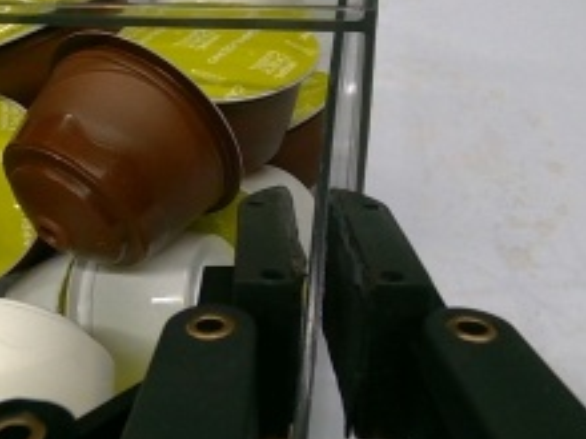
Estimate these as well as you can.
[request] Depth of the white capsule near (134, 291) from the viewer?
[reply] It's roughly 12.1 centimeters from the lens.
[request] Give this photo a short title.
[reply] Gripper at a clear box of capsules
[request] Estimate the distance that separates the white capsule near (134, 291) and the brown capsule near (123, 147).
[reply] About 3.6 centimeters, straight-line.
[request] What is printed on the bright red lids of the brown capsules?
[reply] The lids are yellow-green, not red.
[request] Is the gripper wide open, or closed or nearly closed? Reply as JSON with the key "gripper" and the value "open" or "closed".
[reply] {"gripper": "closed"}
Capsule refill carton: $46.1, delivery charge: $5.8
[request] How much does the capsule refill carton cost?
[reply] $46.1
